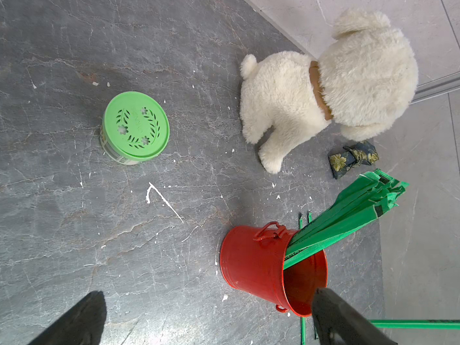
[request] Is the green-lidded jar at a distance of more than 40 cm from the gripper's fingertips, in a straight line?
[reply] no
[request] On which side of the gripper does the white plush dog appear in the picture, right or left?
[reply] right
[request] Moving the gripper 40 cm ahead, are its fingertips carried past the white plush dog?
[reply] yes
